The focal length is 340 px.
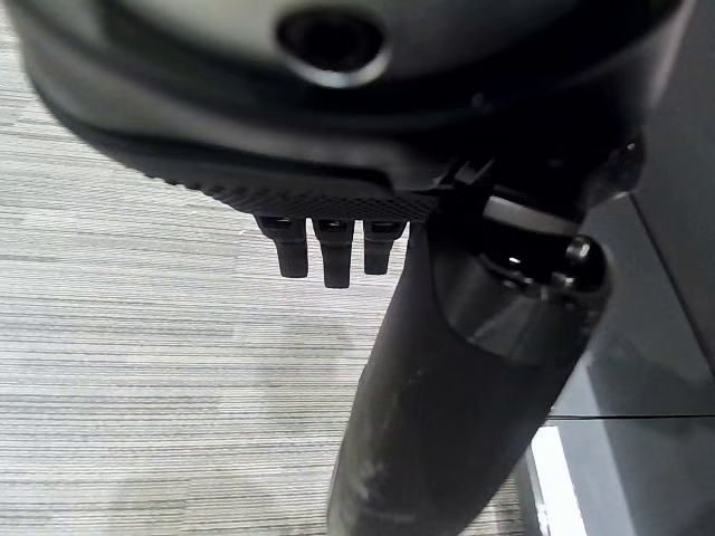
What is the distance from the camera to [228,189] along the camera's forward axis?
0.063 meters

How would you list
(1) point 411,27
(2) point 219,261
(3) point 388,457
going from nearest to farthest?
(1) point 411,27, (3) point 388,457, (2) point 219,261

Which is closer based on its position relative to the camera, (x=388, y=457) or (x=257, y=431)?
(x=388, y=457)

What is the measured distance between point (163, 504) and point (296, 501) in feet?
0.543

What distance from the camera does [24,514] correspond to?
0.398 metres

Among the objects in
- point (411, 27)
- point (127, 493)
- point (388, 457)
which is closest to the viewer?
point (411, 27)

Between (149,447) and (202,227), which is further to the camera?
(202,227)

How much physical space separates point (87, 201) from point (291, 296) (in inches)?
15.65

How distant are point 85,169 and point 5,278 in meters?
0.229

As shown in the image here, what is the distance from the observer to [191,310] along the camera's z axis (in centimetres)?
53.5

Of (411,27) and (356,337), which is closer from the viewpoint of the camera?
(411,27)

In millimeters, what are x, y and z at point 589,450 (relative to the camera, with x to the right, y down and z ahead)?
(248, 195, 390)

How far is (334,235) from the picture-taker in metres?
0.135

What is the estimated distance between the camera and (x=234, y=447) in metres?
0.465

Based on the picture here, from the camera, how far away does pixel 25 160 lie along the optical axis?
24.06 inches

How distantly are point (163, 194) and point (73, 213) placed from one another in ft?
0.471

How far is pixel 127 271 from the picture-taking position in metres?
0.548

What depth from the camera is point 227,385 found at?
19.56 inches

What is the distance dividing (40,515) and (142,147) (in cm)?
59.5

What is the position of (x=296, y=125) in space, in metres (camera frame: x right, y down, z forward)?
(-0.011, -0.022, 0.049)

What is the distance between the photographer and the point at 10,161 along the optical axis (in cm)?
60.7

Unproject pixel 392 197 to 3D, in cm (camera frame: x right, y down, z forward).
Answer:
(0.3, -1.5, 6.0)

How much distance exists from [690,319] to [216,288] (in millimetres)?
702
